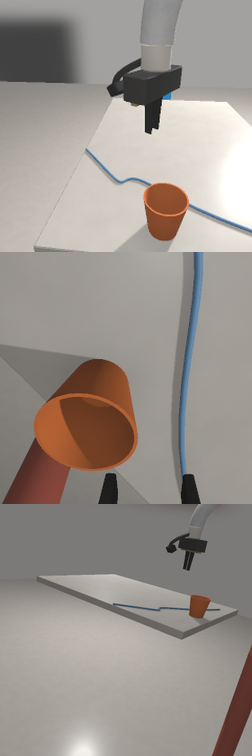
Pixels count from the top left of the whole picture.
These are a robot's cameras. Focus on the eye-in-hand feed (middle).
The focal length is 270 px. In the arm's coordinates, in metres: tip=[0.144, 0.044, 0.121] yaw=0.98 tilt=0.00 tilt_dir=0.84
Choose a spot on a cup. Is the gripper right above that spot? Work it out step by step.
Cup: pixel (89, 420)
Where the gripper would land: (149, 320)
Error right in the picture ≈ -0.063 m
Error up in the picture ≈ -0.095 m
Picture right, in the arm's axes = (cos(yaw), sin(yaw)) = (cos(0.98), sin(0.98)) = (0.557, 0.830)
Picture up, in the arm's axes = (-sin(yaw), cos(yaw)) = (-0.830, 0.557)
Move = error right · picture right + error up · picture up = -0.063 · (0.557, 0.830) + (-0.095) · (-0.830, 0.557) = (0.044, -0.105) m
Target = tip + move = (0.144, 0.044) + (0.044, -0.105) = (0.188, -0.061) m
Distance to move = √(0.044² + (-0.105)²) = 0.114 m
Lined up (within 0.02 m)? 0.114 ≥ 0.02, so no
